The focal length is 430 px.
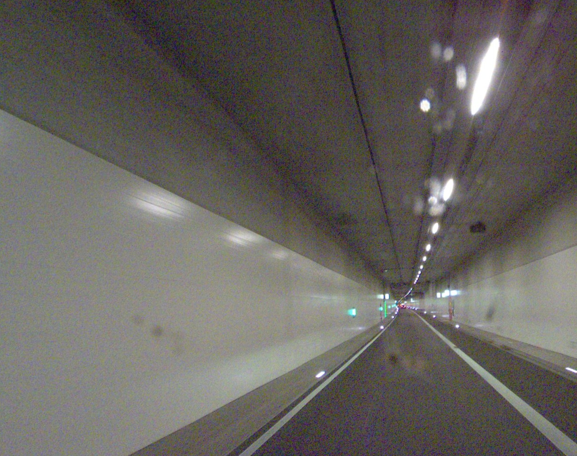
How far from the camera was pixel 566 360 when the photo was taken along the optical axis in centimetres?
918

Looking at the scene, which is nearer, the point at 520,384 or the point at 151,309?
the point at 151,309

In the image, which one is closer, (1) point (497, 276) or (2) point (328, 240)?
(2) point (328, 240)

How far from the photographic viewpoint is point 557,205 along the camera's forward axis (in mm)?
11278

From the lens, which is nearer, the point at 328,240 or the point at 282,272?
the point at 282,272

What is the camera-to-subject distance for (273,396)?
7.31 m

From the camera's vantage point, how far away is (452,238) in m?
21.5

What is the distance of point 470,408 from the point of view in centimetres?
552

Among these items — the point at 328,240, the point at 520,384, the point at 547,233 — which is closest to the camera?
the point at 520,384

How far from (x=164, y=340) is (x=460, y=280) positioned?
32.2 metres

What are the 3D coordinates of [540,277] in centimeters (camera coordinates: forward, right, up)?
(1279, 836, -144)

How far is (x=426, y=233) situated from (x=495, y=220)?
127 inches

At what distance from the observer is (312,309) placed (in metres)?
13.2

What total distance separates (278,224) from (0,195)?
697cm

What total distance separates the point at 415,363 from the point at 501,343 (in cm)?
646

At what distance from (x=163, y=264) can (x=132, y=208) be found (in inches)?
31.2

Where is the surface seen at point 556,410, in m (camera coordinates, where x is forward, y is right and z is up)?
(4.96, 3.67, -2.44)

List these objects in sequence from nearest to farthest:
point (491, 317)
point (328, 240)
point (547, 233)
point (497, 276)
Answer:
point (547, 233), point (328, 240), point (497, 276), point (491, 317)

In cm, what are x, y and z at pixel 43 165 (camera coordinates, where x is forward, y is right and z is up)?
(438, -192, 45)

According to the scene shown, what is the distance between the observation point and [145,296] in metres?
5.44

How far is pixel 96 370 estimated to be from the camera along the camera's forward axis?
4.53m

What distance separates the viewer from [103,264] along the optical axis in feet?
15.9

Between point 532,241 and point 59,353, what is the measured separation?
14.1 metres
